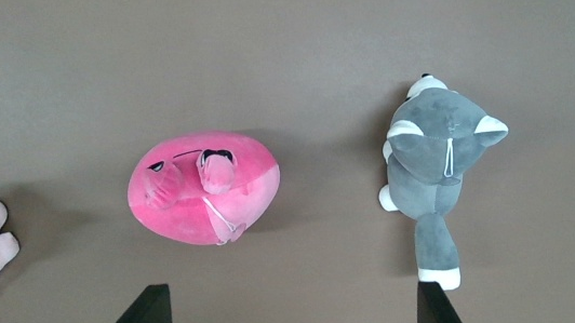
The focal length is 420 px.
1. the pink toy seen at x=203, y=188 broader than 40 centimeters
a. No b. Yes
a
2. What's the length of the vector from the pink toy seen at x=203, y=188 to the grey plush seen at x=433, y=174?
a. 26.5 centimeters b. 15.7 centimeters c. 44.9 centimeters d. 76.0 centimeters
a
